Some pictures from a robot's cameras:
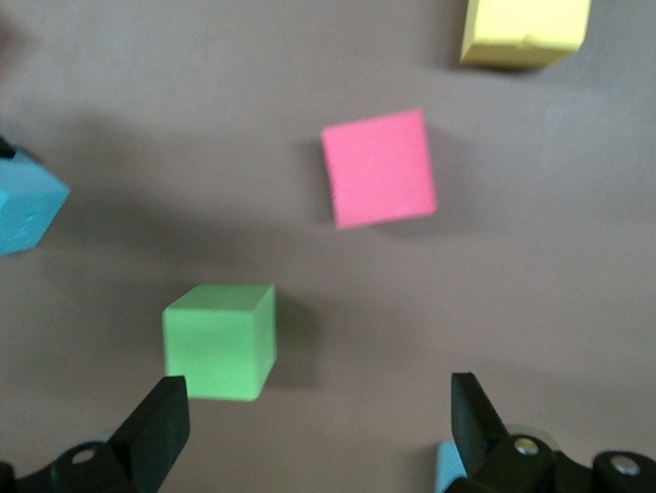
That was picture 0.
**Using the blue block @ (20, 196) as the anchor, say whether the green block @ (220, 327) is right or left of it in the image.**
Right

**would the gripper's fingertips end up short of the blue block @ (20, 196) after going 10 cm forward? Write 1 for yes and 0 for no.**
1

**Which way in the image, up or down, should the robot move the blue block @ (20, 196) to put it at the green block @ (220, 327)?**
Down

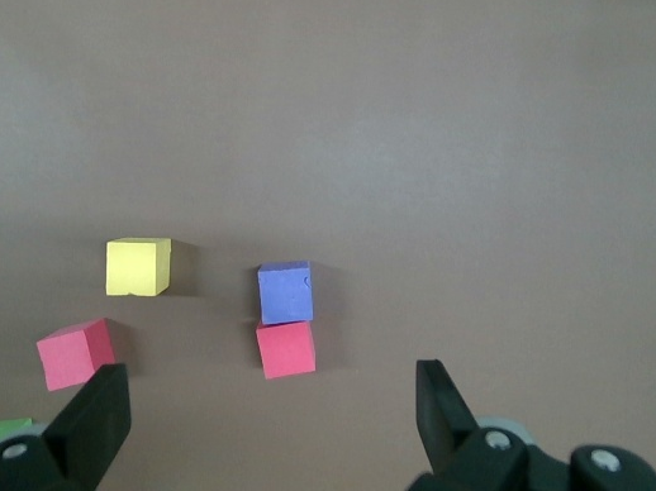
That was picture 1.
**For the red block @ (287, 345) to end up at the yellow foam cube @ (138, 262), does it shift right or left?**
Left

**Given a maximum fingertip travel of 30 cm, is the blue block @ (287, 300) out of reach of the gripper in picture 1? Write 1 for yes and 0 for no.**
1

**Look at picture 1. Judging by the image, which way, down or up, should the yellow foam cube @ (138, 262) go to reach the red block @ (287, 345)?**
Down

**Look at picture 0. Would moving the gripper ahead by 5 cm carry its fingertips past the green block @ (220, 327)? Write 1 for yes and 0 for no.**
0

